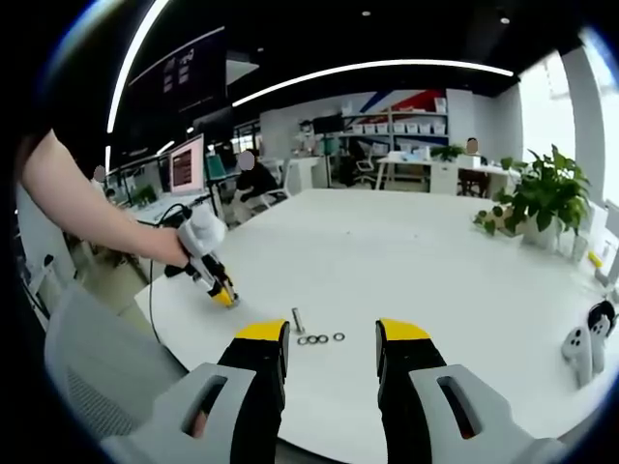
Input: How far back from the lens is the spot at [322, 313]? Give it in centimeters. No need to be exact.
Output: Looks like 36cm.
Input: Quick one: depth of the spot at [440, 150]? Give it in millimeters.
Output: 2782mm from the camera.
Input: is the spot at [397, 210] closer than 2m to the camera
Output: yes
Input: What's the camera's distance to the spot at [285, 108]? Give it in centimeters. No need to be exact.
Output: About 536cm from the camera.
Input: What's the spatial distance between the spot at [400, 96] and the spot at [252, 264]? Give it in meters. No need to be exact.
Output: Looks like 5.66m.
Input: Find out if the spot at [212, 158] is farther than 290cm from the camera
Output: no
